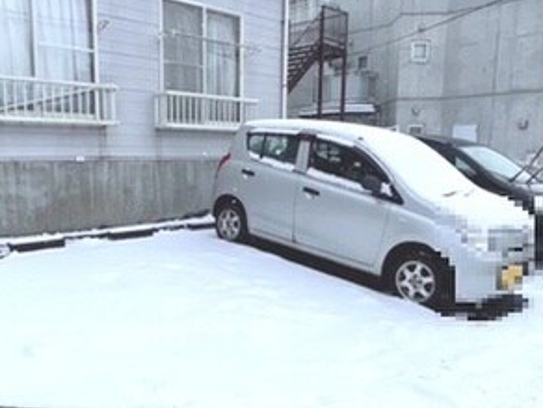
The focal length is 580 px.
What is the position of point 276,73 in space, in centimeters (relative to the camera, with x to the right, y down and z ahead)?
(2, -245, 1126)

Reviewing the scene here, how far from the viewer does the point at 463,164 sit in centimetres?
942

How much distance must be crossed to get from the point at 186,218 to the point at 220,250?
2.40 meters

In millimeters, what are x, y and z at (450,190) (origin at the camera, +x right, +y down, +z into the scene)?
(1750, -108, 6059)

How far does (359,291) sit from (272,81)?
6206 millimetres

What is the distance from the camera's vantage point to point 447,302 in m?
5.52

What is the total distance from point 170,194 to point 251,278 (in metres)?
3.58

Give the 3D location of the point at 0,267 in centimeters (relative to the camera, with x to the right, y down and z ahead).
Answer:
(-295, 69, 591)

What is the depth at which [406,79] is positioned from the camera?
24.6 meters

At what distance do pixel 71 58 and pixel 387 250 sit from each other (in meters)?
4.99

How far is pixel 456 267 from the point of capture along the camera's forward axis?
18.0 ft

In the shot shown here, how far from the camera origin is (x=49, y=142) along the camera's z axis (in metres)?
7.54

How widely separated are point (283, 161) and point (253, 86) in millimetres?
4238

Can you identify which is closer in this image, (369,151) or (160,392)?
(160,392)

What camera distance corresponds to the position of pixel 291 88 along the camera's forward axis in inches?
939

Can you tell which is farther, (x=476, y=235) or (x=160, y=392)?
(x=476, y=235)

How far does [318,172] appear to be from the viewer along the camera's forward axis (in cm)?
661

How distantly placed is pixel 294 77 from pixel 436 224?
55.5ft

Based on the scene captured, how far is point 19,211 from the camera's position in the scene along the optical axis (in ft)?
23.7

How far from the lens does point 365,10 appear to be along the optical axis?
26314mm
